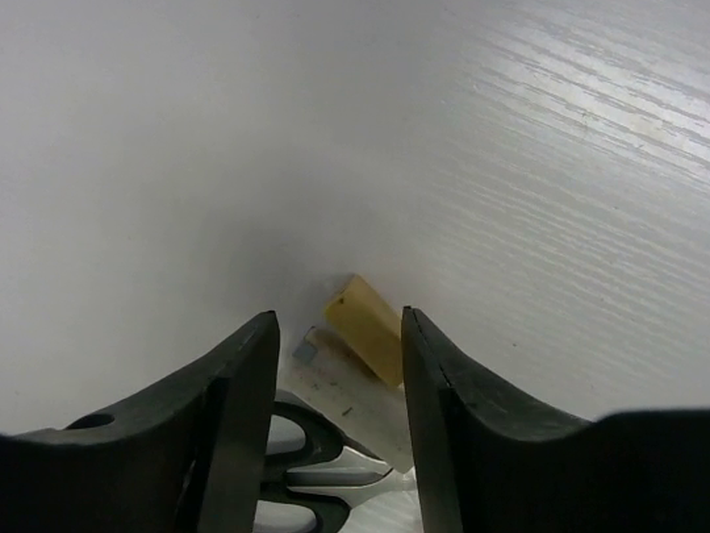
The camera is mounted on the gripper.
Is the spot at pixel (182, 374) set back farther from the camera than the spot at pixel (310, 411)?
No.
Is the spot at pixel (429, 500) nearer to the camera than the spot at pixel (614, 90), or the other way round? Reply in plain English.
Of the spot at pixel (614, 90) and the spot at pixel (429, 500), the one in front from the camera's view is the spot at pixel (429, 500).
distance camera the spot at pixel (356, 30)
Reply in plain English.
The image puts the spot at pixel (356, 30) at a depth of 15.6 centimeters.
Distance, the spot at pixel (614, 90) to the spot at pixel (429, 500)? Reply in plain English.
Taking depth into account, the spot at pixel (614, 90) and the spot at pixel (429, 500) are 12.6 centimeters apart.
